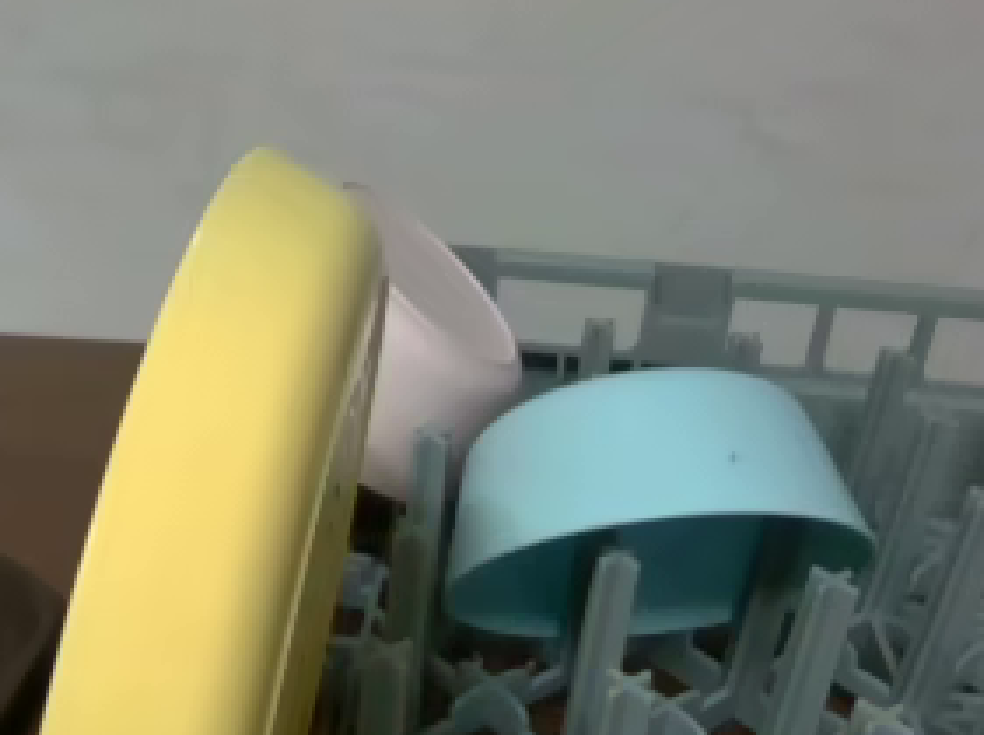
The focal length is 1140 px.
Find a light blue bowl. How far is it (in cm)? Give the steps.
Pixel: (667, 463)
Edges: (461, 508), (849, 496)
Apparent size = sqrt((849 - 461)^2 + (508 - 496)^2) = 388 px
Real size: about 10.0 cm
Depth = focal length * real size / apparent size = 1140 * 10.0 / 388 = 29.4 cm
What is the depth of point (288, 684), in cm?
15.0
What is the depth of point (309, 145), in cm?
55.5
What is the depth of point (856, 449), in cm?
45.3
